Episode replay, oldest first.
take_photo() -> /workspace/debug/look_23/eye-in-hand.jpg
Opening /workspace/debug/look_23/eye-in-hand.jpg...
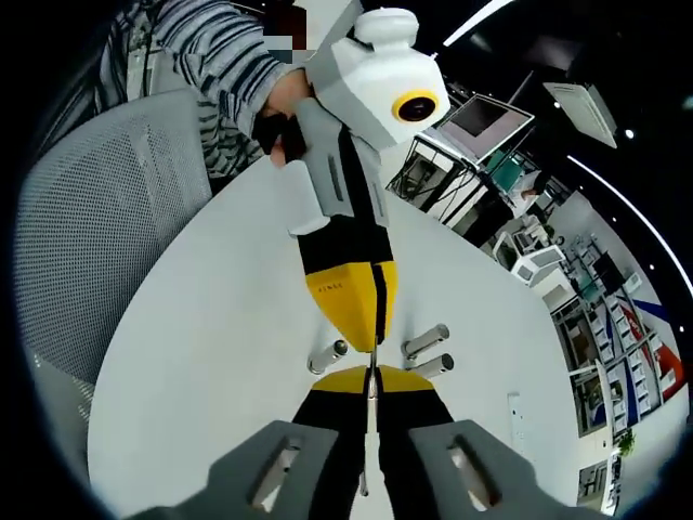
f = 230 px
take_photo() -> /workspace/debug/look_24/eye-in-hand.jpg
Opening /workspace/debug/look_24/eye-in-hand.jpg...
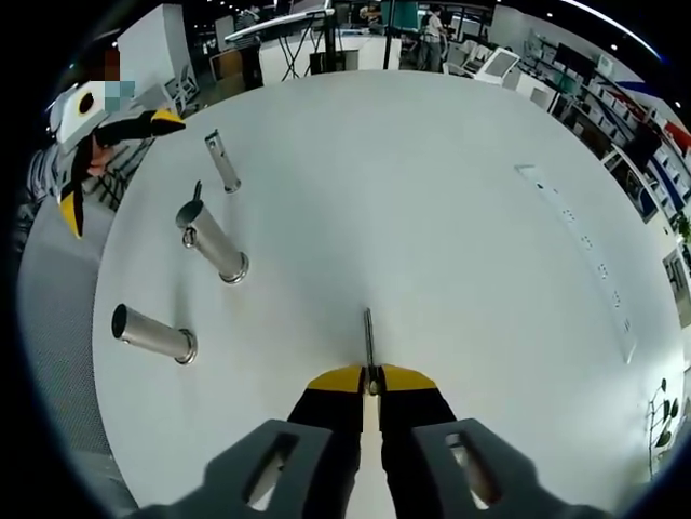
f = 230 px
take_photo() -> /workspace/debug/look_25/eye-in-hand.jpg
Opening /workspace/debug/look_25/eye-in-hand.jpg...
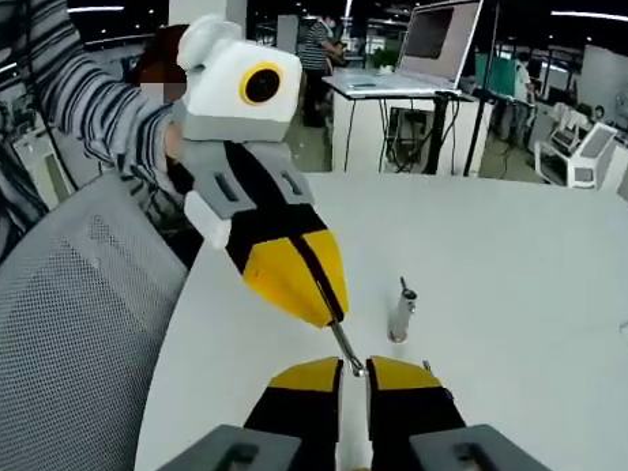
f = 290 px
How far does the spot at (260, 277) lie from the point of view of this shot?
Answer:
The camera is separated from the spot at (260, 277) by 12.7cm.
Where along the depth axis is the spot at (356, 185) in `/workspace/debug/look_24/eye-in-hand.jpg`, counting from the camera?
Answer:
The camera depth at the spot at (356, 185) in `/workspace/debug/look_24/eye-in-hand.jpg` is 19.5cm.
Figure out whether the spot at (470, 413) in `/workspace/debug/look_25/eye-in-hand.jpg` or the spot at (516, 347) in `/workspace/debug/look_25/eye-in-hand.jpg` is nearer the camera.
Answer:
For the spot at (516, 347) in `/workspace/debug/look_25/eye-in-hand.jpg` versus the spot at (470, 413) in `/workspace/debug/look_25/eye-in-hand.jpg`, closer to the camera is the spot at (470, 413) in `/workspace/debug/look_25/eye-in-hand.jpg`.
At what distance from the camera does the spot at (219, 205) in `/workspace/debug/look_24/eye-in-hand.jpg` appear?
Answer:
From the lens, the spot at (219, 205) in `/workspace/debug/look_24/eye-in-hand.jpg` is about 18.3cm away.
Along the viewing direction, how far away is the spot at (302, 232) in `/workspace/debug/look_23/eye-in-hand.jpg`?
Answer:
The camera is separated from the spot at (302, 232) in `/workspace/debug/look_23/eye-in-hand.jpg` by 9.9cm.
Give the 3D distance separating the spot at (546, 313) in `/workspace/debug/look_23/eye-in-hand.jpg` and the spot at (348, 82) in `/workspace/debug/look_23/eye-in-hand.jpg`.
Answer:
The straight-line distance between the spot at (546, 313) in `/workspace/debug/look_23/eye-in-hand.jpg` and the spot at (348, 82) in `/workspace/debug/look_23/eye-in-hand.jpg` is 106.4cm.
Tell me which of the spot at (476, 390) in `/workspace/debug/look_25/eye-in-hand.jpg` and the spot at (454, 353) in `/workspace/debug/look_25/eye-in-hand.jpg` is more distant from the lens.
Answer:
Of the spot at (476, 390) in `/workspace/debug/look_25/eye-in-hand.jpg` and the spot at (454, 353) in `/workspace/debug/look_25/eye-in-hand.jpg`, the one with the larger depth is the spot at (454, 353) in `/workspace/debug/look_25/eye-in-hand.jpg`.
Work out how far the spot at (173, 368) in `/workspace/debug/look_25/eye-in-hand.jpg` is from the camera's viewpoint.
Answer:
The camera's distance to the spot at (173, 368) in `/workspace/debug/look_25/eye-in-hand.jpg` comes out to 23.5cm.
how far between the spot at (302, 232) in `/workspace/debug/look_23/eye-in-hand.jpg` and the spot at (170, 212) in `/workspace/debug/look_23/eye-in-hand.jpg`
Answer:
The vector from the spot at (302, 232) in `/workspace/debug/look_23/eye-in-hand.jpg` to the spot at (170, 212) in `/workspace/debug/look_23/eye-in-hand.jpg` has a length of 23.3cm.
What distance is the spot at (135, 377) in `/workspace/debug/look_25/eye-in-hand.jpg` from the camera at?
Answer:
In camera coordinates, the spot at (135, 377) in `/workspace/debug/look_25/eye-in-hand.jpg` has a depth of 22.9cm.
